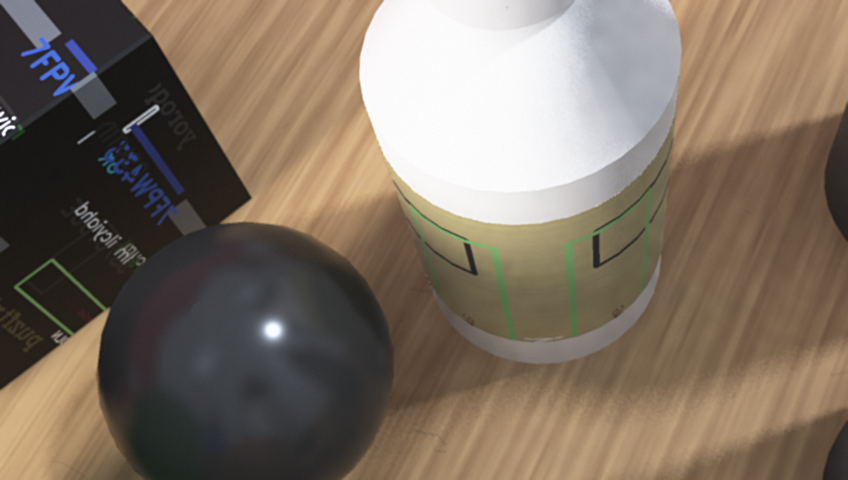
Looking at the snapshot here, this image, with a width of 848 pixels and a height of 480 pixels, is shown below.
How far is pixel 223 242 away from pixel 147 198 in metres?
0.056

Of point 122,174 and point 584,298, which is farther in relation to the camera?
point 122,174

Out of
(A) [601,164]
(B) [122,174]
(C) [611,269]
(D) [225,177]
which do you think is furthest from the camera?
(D) [225,177]

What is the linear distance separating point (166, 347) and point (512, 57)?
0.091 meters

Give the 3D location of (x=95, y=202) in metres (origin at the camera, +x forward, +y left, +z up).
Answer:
(0.260, 0.081, 0.009)

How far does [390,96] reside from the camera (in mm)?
195

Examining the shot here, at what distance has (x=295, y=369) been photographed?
212mm

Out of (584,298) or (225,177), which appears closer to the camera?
(584,298)

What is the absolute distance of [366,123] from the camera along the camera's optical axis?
308 mm

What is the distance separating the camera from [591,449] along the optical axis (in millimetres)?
254

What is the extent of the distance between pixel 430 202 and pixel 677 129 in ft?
0.370

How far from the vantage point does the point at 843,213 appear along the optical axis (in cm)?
26.4

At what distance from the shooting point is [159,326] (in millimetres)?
213

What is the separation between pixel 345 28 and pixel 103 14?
0.099 m

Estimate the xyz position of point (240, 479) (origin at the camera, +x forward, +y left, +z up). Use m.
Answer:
(0.215, 0.037, -0.049)

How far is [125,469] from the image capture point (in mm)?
271

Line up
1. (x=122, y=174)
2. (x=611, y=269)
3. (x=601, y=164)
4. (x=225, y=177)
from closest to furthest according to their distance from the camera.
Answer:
(x=601, y=164) < (x=611, y=269) < (x=122, y=174) < (x=225, y=177)

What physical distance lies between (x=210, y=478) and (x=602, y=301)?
94 millimetres

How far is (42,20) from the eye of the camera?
242 millimetres

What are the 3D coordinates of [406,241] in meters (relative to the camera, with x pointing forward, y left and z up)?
(0.288, 0.005, 0.000)

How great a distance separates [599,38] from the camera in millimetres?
180

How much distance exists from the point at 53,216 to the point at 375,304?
0.272 feet

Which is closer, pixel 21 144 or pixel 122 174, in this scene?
pixel 21 144
